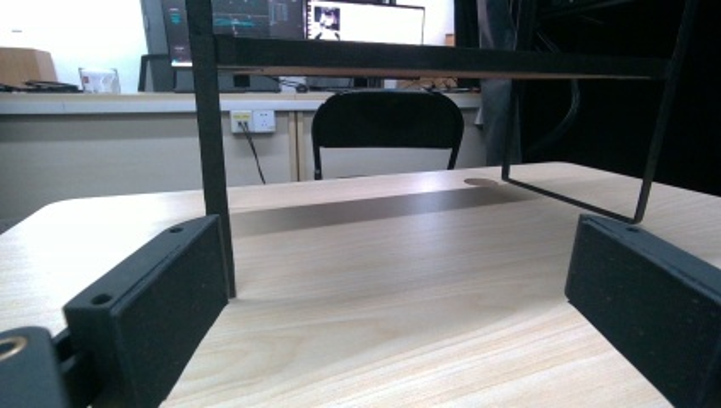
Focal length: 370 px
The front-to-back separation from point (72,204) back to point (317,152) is 0.72 metres.
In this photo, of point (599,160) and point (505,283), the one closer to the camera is point (505,283).
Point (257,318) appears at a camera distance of 0.22 metres.
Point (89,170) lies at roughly 1.30 metres from the camera.
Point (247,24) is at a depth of 1.68 metres.
